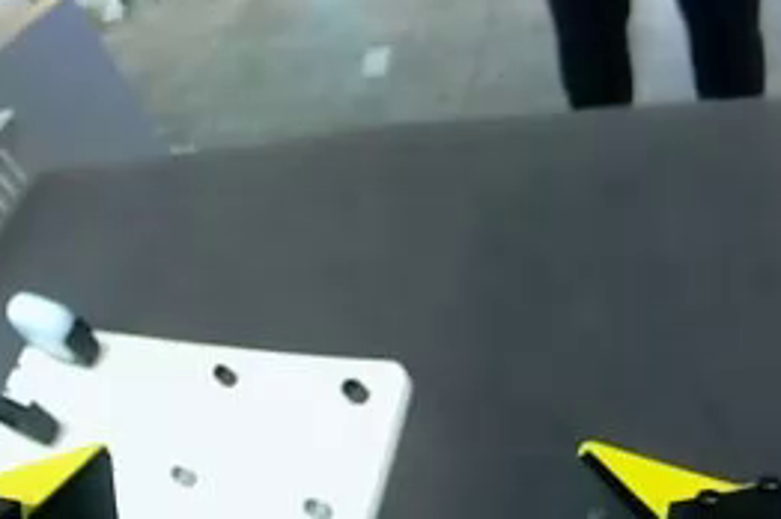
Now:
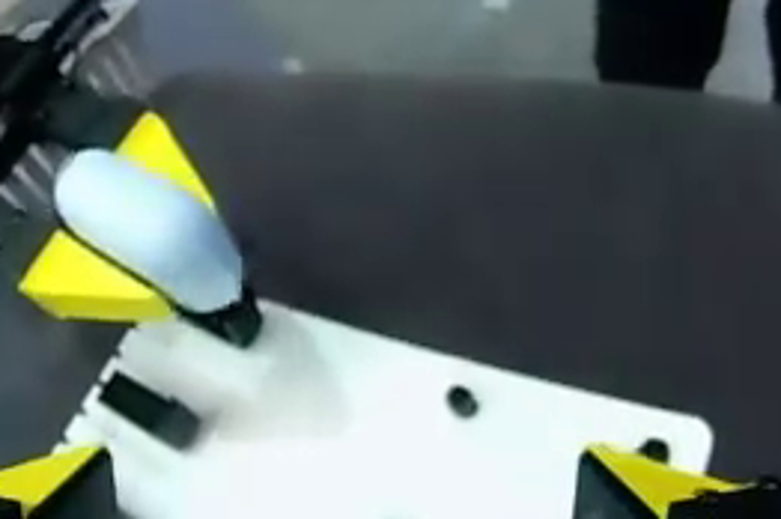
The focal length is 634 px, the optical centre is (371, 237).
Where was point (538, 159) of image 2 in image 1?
[301, 196]
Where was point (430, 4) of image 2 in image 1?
[314, 78]
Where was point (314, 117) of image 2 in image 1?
[149, 191]
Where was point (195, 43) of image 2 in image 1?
[92, 141]
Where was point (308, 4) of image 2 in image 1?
[203, 92]
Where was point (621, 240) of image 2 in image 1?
[354, 246]
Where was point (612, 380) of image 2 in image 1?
[339, 348]
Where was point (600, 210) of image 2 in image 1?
[342, 226]
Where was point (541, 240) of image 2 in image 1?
[296, 256]
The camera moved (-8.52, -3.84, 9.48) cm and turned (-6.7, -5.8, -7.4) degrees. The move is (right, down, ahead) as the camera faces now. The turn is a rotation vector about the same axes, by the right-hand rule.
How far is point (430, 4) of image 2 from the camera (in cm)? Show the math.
In image 1: (314, 78)
Lens distortion: too large to triangulate
Estimated depth ~ 188.0 cm
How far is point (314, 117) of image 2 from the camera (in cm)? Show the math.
In image 1: (149, 191)
Lens distortion: too large to triangulate
Estimated depth ~ 41.5 cm
